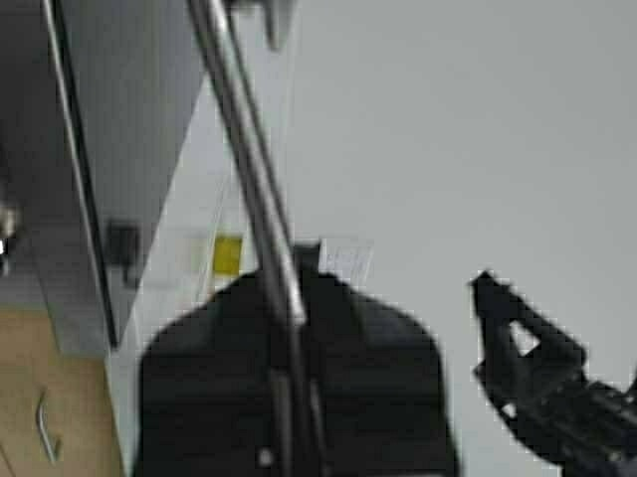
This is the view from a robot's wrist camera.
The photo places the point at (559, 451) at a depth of 39.5 centimeters.
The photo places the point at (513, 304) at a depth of 37.7 centimeters.
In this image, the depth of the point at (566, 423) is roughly 38.4 centimeters.
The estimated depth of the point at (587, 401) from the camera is 38.5 centimeters.
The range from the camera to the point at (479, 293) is 38.2 centimeters.
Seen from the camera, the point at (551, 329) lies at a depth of 38.5 centimeters.
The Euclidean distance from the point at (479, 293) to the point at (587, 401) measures 9.1 centimeters.
